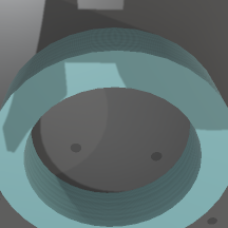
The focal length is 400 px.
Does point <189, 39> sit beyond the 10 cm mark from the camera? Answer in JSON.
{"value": true}
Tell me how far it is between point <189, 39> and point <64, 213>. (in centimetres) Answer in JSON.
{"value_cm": 9.7}
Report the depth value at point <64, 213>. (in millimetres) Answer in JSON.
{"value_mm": 188}
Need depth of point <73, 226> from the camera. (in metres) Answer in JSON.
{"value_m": 0.190}
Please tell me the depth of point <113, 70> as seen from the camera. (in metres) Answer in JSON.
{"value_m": 0.148}
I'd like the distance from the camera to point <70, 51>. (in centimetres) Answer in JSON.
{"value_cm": 15.0}
